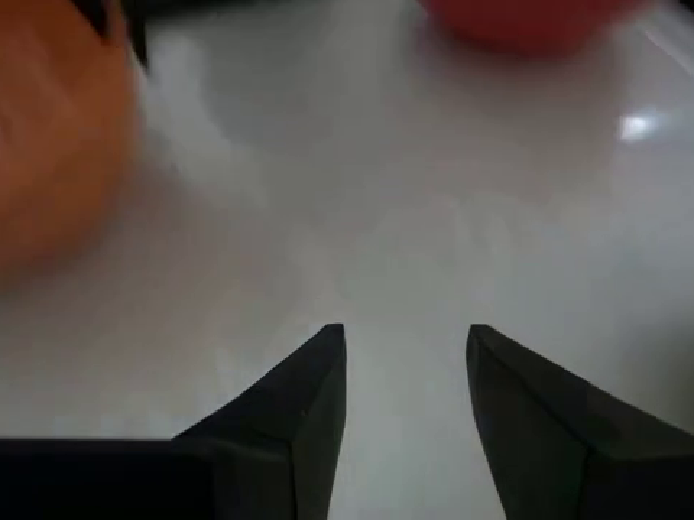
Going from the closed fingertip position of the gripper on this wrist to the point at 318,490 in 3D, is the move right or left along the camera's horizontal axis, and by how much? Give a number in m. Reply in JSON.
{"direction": "left", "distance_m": 0.018}

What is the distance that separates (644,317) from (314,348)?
225mm

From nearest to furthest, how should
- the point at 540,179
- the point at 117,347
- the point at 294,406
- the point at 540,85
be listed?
the point at 294,406 → the point at 117,347 → the point at 540,179 → the point at 540,85

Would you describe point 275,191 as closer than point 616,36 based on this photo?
Yes

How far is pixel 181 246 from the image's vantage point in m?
0.293

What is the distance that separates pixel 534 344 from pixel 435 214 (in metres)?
0.097

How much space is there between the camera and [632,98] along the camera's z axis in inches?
13.04

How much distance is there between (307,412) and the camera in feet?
0.214

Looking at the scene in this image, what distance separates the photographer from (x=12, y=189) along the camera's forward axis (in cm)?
23.0

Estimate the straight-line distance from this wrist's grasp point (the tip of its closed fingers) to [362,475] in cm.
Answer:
13.3

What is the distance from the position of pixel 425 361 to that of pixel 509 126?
18.5cm

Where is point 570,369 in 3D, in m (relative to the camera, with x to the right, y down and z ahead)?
(0.112, 0.055, 0.232)

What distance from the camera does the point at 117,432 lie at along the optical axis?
0.766 feet

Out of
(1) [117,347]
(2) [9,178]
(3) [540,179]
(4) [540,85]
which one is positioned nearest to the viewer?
(2) [9,178]

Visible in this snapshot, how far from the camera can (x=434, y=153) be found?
0.319 meters

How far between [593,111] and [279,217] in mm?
232

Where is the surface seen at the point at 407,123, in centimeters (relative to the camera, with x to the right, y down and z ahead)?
(4.3, -9.8, 33.7)

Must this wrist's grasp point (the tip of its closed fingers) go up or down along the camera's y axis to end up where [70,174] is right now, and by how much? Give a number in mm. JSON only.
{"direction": "up", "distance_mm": 64}

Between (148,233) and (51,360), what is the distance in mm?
90

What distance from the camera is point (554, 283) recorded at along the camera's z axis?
0.259m

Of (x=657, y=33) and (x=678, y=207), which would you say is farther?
(x=657, y=33)

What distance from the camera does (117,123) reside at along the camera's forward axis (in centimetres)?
26.1

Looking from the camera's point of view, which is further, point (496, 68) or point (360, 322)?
point (496, 68)

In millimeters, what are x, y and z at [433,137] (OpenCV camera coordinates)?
(60, -85, 327)

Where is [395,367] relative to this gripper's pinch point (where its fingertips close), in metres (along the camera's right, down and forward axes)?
(0.012, 0.036, 0.132)

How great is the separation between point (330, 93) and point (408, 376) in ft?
0.748

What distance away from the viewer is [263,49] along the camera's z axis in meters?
0.398
